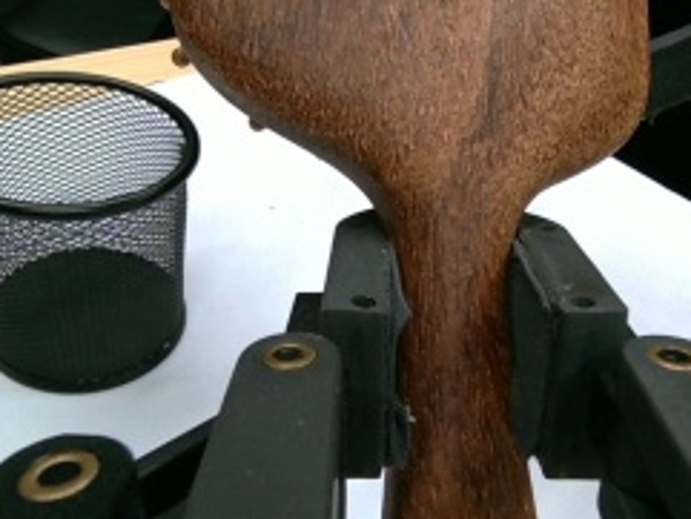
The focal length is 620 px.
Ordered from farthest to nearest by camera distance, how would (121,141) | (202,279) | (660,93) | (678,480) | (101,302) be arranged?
(202,279)
(121,141)
(101,302)
(660,93)
(678,480)

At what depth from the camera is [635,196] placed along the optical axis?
475 mm

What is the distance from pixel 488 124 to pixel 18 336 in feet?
0.723

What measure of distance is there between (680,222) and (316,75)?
0.455 m

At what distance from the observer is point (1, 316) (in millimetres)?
242

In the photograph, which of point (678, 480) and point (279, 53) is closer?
point (678, 480)

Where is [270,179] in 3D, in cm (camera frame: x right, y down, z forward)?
(-4.6, -5.1, 40.0)

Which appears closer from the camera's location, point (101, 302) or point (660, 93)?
point (660, 93)

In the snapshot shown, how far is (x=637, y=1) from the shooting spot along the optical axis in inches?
3.62

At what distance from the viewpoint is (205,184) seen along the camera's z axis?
15.07 inches

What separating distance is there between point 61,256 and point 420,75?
0.169 m

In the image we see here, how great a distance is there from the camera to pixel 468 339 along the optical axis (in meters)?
0.083

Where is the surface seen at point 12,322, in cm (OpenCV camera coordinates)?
(-12.2, 2.3, 24.1)

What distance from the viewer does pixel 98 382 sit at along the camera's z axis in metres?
0.267

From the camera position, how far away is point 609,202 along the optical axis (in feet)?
1.510

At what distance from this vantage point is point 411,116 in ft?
0.288

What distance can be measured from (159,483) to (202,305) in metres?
0.252

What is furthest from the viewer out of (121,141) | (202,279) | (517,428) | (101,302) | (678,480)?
(202,279)

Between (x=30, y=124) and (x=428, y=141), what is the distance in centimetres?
21.7

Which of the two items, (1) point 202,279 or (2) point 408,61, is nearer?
(2) point 408,61

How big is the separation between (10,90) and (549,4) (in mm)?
225

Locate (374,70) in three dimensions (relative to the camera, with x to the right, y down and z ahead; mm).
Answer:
(4, -27, 87)

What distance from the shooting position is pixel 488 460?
0.082 metres
